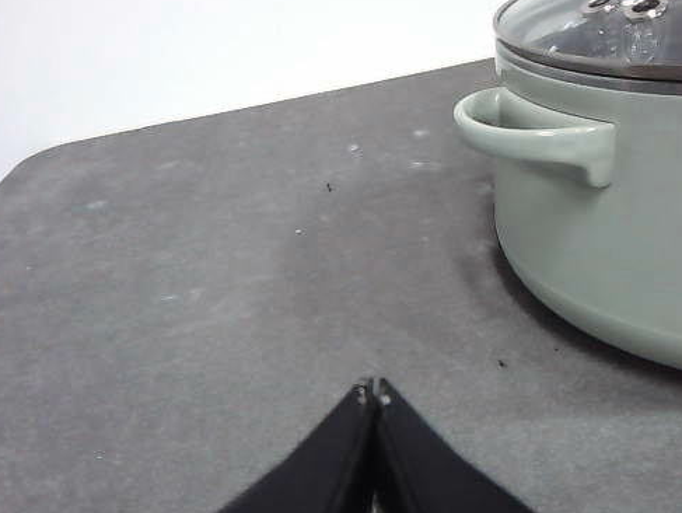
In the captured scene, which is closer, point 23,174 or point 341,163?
point 341,163

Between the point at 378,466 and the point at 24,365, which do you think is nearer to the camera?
the point at 378,466

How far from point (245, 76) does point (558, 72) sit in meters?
0.567

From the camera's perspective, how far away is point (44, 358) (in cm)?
38.1

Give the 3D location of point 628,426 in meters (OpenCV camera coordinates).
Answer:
(0.118, 0.070, 0.255)

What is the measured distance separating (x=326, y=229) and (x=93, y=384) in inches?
7.31

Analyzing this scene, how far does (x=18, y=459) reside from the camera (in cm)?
31.2

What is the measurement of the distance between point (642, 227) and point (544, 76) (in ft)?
0.227

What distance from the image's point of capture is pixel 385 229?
441 mm

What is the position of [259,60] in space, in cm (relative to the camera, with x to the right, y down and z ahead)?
(-9.3, -22.6, 74.7)

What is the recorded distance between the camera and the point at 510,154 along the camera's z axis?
9.19 inches

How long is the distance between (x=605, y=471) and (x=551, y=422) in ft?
0.103

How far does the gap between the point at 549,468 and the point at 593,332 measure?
0.066 m

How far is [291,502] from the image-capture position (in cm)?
8.3

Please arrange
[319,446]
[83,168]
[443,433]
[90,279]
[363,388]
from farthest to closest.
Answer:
[83,168] → [90,279] → [443,433] → [363,388] → [319,446]

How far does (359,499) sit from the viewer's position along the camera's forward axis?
106 millimetres

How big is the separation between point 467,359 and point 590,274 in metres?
0.078

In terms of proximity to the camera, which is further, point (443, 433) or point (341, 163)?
point (341, 163)

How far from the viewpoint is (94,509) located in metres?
0.275

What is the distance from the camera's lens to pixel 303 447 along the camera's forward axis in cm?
9.9

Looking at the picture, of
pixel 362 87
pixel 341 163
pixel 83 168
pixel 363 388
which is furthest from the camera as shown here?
pixel 362 87

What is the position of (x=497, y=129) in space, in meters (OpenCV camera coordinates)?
(0.058, -0.047, 0.235)

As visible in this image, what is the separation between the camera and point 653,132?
213 millimetres
